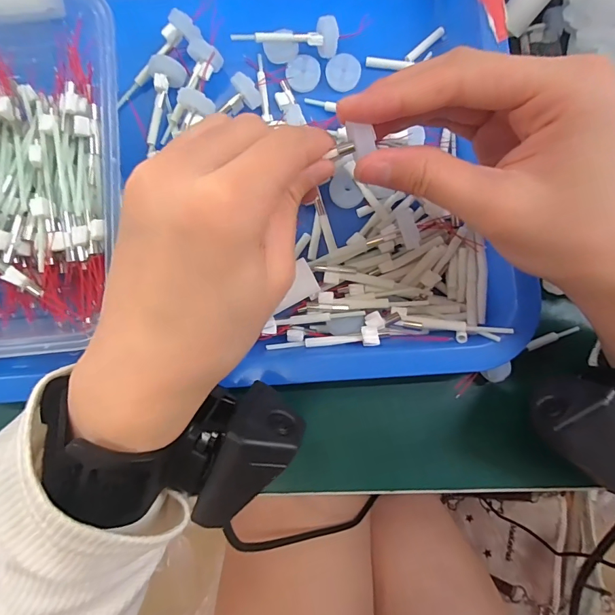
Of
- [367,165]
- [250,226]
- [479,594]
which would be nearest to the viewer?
[250,226]

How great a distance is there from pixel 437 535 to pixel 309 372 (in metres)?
0.309

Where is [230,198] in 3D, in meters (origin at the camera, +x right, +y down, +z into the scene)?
(-0.022, -0.031, 0.110)

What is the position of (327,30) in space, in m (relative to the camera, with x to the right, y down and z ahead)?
(0.011, -0.161, 0.220)

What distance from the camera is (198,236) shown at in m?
0.113

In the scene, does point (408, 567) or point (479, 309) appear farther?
point (408, 567)

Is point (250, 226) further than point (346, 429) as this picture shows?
No

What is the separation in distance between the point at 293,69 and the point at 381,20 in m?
0.080

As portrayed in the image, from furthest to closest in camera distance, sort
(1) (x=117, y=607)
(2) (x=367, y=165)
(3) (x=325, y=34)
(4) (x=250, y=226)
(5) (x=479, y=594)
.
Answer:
1. (5) (x=479, y=594)
2. (3) (x=325, y=34)
3. (1) (x=117, y=607)
4. (2) (x=367, y=165)
5. (4) (x=250, y=226)

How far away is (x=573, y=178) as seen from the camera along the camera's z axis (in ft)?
0.433

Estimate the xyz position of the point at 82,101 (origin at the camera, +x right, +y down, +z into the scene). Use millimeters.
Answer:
(-108, -99, 184)

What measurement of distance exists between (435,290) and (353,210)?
2.65 inches

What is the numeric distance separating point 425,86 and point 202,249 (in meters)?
0.097

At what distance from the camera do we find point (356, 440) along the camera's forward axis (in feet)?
0.730

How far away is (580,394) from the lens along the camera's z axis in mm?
169

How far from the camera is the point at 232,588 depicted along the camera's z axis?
14.32 inches

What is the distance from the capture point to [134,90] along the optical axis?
9.05 inches

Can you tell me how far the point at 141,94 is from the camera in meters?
0.234

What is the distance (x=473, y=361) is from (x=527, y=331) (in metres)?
0.030

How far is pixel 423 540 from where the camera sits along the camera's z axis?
404 millimetres

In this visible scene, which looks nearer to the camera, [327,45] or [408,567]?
[327,45]

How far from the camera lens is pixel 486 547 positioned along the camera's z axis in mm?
740

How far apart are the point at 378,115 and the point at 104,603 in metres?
0.232
